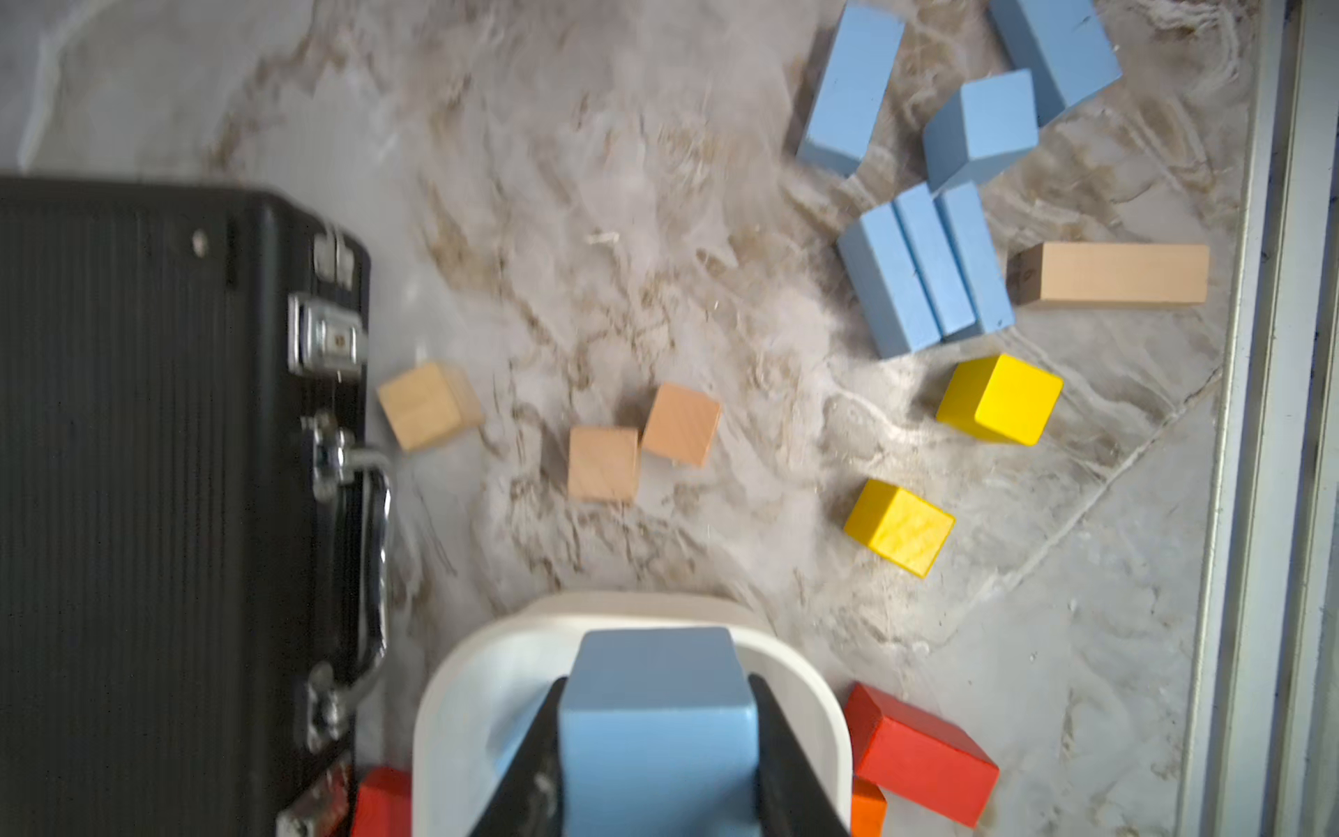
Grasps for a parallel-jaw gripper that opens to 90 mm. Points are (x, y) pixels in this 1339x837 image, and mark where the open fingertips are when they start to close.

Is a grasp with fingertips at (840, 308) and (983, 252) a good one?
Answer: Yes

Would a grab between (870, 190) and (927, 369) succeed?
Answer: Yes

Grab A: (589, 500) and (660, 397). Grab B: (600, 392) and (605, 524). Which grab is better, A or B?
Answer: B

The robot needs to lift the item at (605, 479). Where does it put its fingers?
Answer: [[608, 381], [610, 534]]

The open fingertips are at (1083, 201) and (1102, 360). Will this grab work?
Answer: Yes

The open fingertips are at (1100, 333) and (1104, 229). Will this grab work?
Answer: Yes

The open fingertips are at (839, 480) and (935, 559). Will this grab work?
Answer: Yes

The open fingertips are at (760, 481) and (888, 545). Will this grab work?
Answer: No

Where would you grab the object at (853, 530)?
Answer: [[825, 484], [951, 553]]

